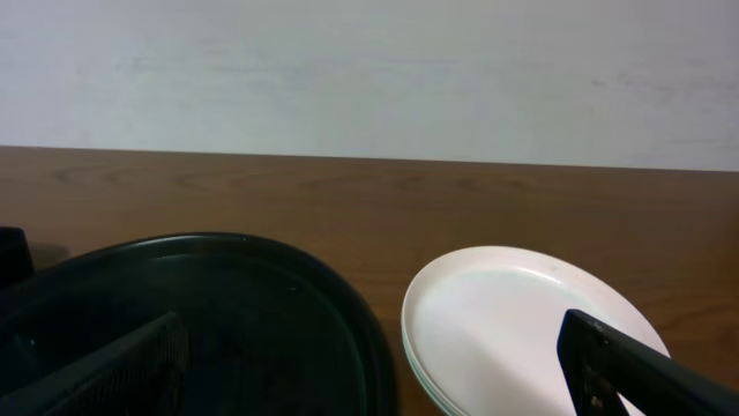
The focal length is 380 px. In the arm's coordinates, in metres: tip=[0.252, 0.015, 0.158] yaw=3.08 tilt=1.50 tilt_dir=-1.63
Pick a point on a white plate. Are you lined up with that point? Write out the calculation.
White plate: at (491, 295)
Going straight down, the gripper lands: below the image
Error right in the image ≈ 0.106 m
Error up in the image ≈ 0.189 m
Image right, in the arm's axes = (cos(yaw), sin(yaw)) = (cos(3.08), sin(3.08)) = (-0.998, 0.062)
Image up, in the arm's axes = (-sin(yaw), cos(yaw)) = (-0.062, -0.998)
Move = error right × image right + error up × image up = 0.106 × (-0.998, 0.062) + 0.189 × (-0.062, -0.998) = (-0.118, -0.182) m
New position = tip + move = (0.252, 0.015) + (-0.118, -0.182) = (0.134, -0.167) m
Length of the move = √((-0.118)² + (-0.182)²) = 0.217 m
Lined up (within 0.02 m)? 0.217 ≥ 0.02, so no
